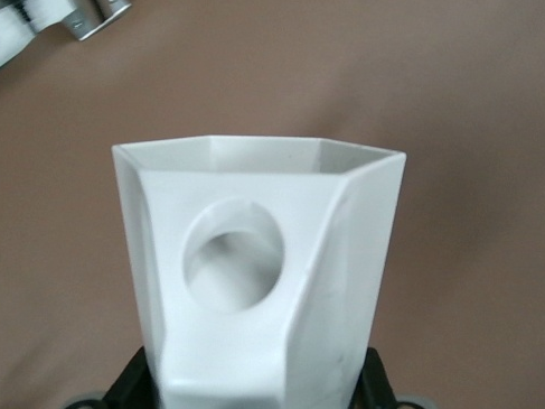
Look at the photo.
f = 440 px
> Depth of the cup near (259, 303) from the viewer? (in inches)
3.9 inches.
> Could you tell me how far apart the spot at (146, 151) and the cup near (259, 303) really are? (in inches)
2.7 inches.
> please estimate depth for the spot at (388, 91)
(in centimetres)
60.7 centimetres.
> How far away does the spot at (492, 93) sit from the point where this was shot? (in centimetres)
61.9 centimetres.
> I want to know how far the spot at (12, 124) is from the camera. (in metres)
0.558 metres.
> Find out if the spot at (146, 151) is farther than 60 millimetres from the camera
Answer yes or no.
Yes.
